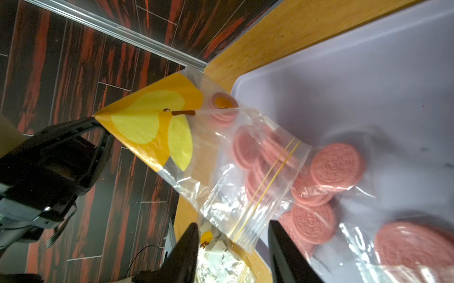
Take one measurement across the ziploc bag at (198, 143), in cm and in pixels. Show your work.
Real size: about 12.0 cm
Edge pixels: (171, 185), (231, 96)
Size in the image = sqrt((231 - 171)^2 + (185 - 96)^2) = 107 px
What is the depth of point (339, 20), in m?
0.190
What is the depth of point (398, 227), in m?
0.099
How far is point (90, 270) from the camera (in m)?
0.699
